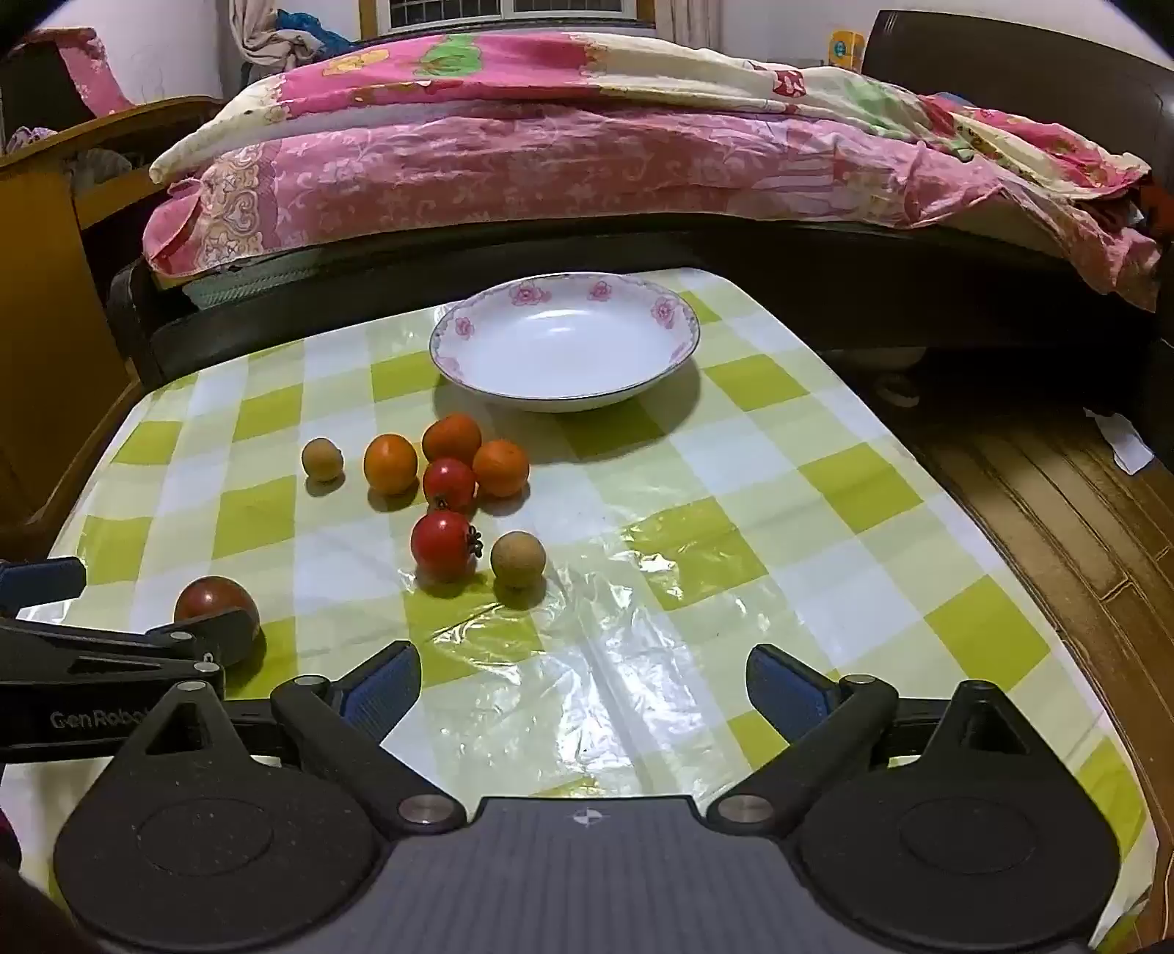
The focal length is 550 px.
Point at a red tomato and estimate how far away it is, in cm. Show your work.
Pixel: (450, 485)
Opposite edges: (422, 477), (475, 488)
Apparent size = sqrt((475 - 422)^2 + (488 - 477)^2) = 54 px
Actual size ≈ 2.8 cm
Depth = focal length * actual size / apparent size = 550 * 2.8 / 54 = 28.5 cm
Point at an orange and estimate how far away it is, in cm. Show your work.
Pixel: (499, 465)
Opposite edges: (489, 441), (513, 494)
Apparent size = sqrt((513 - 489)^2 + (494 - 441)^2) = 58 px
Actual size ≈ 3.1 cm
Depth = focal length * actual size / apparent size = 550 * 3.1 / 58 = 29.4 cm
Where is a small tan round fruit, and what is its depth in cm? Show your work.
Pixel: (515, 558)
Opposite edges: (505, 534), (531, 584)
Apparent size = sqrt((531 - 505)^2 + (584 - 534)^2) = 56 px
Actual size ≈ 2.5 cm
Depth = focal length * actual size / apparent size = 550 * 2.5 / 56 = 24.6 cm
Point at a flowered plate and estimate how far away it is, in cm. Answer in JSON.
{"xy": [577, 339], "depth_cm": 38.7}
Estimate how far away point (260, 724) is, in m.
0.07
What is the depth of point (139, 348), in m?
0.36
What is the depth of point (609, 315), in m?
0.40
